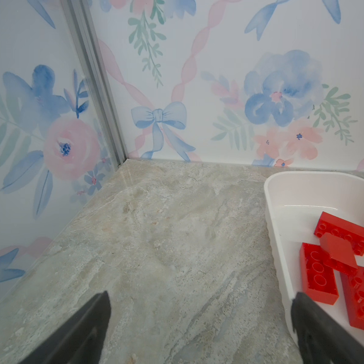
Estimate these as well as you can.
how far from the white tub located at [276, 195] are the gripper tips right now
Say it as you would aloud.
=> twenty-nine centimetres
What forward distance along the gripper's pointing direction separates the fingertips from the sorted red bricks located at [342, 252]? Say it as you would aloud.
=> twelve centimetres
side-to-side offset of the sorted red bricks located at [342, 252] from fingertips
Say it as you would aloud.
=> right eighteen centimetres
